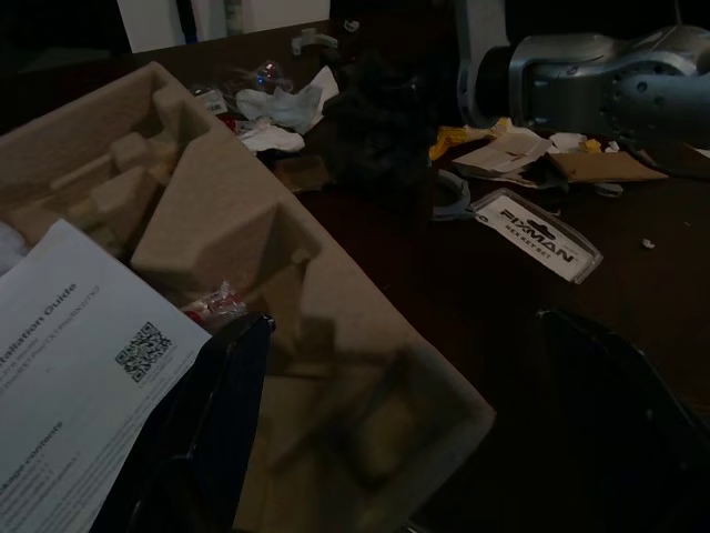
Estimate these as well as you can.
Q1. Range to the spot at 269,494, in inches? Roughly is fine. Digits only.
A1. 7

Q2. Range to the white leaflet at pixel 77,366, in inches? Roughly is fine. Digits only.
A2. 7

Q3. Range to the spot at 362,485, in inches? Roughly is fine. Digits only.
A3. 7

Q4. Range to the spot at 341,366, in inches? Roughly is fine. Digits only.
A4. 7

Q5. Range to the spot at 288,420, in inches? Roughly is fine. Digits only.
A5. 7

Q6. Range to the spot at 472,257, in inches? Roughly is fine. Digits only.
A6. 14

